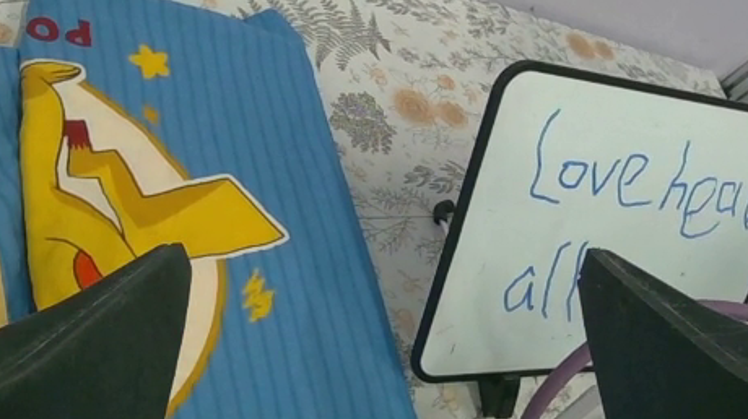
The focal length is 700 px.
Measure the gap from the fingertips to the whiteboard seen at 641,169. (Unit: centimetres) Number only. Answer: 33.6
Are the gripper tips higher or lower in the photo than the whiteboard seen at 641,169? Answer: lower
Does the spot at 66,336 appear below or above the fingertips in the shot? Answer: below
